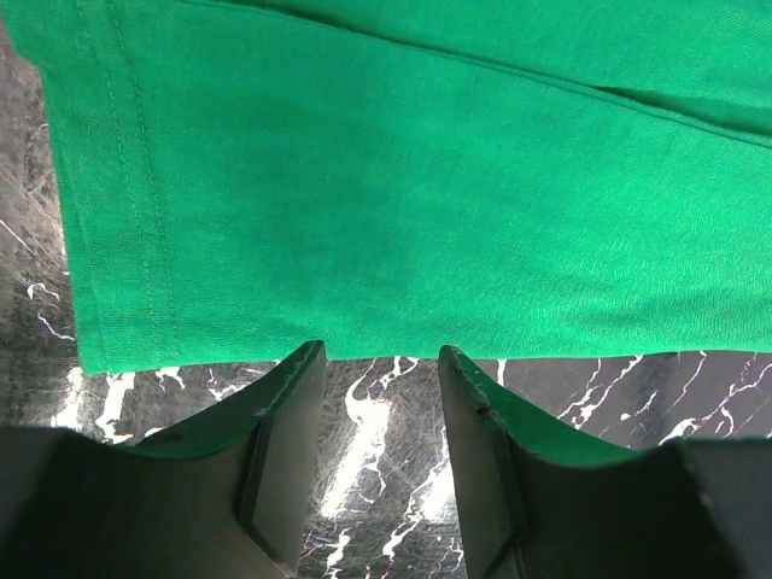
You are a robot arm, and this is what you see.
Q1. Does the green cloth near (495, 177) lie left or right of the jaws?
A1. right

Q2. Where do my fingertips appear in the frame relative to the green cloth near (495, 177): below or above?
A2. below

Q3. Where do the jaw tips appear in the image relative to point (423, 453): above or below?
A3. above

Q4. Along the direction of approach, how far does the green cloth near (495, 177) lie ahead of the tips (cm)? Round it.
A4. 5

